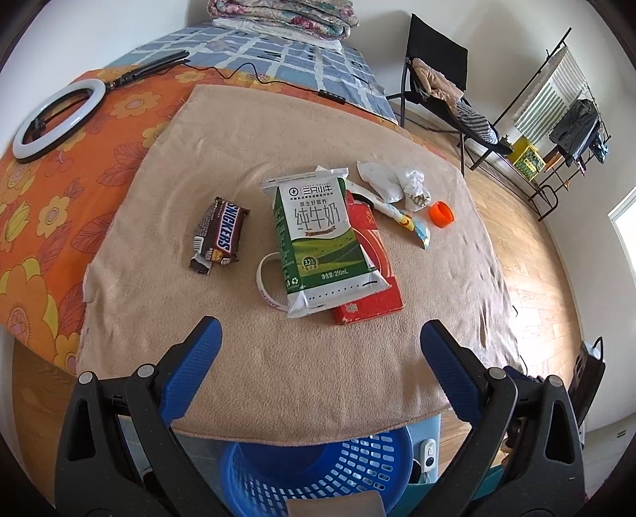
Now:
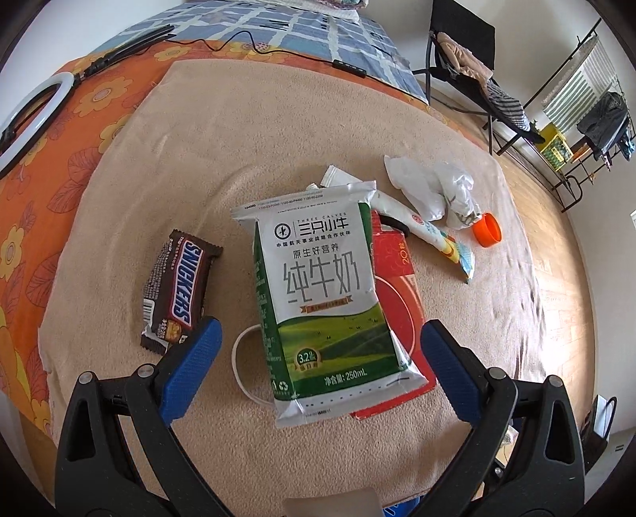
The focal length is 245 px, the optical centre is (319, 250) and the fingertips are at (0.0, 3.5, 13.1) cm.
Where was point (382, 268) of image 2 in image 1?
[355, 224]
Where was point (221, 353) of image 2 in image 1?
[249, 272]
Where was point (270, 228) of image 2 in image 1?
[286, 190]
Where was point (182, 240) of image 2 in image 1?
[224, 201]
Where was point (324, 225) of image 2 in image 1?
[317, 189]
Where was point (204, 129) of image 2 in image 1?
[230, 137]
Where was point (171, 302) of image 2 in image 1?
[216, 238]
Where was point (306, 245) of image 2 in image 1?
[307, 199]
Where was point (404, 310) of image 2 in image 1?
[371, 251]
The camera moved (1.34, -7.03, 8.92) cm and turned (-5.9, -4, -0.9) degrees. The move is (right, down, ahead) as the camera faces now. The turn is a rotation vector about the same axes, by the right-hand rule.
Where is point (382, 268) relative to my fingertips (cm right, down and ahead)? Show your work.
In image 1: (355, 224)
Lens distortion: small
Corrected for the turn = (355, 224) rotated by (5.9, 4, 0.9) degrees = (374, 198)
Disparity in y = 198 - 268 = -70 px
Pixels from centre = 198 - 250 = -52 px
Depth = (focal length * move down - pixels from centre * move ahead) / disparity = (245 * (-7.03) - (-52) * 8.92) / (-70) = (-1722.35 - (-463.84)) / (-70) = -1258.51 / (-70) = 18.0 cm
Right of the camera: about 4.8 cm
Down from the camera: about 1.3 cm
From the fingertips = (right, down, depth) - fingertips = (4.8, 1.3, 18.0) - (0.0, 3.5, 13.1) = (4.8, -2.2, 4.9) cm
Between the fingers? no
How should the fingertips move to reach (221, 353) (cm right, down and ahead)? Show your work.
In image 1: (249, 272)
Lens distortion: too large to triangulate
Estimated depth: about 14.3 cm
Right of the camera: about -6.4 cm
Down from the camera: about 6.8 cm
From the fingertips = (right, down, depth) - fingertips = (-6.4, 6.8, 14.3) - (0.0, 3.5, 13.1) = (-6.4, 3.3, 1.2) cm
Between the fingers? no
